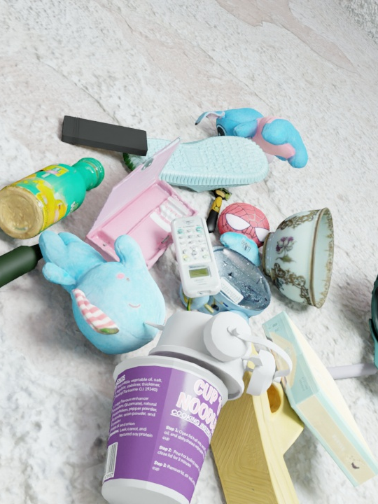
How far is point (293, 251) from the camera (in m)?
0.98
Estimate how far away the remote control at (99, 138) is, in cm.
100.9
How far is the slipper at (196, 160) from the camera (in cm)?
109.8
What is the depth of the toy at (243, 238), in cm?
104.0
